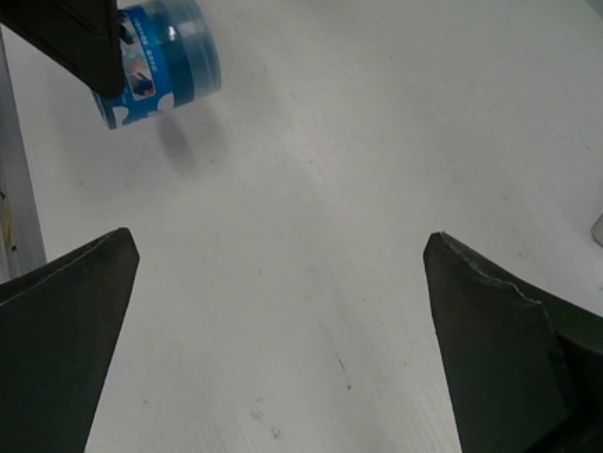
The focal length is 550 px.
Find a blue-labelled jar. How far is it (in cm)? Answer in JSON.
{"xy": [170, 59], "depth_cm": 30.7}
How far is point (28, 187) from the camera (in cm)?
41.6
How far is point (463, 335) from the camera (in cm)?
11.8
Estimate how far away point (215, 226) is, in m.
0.37
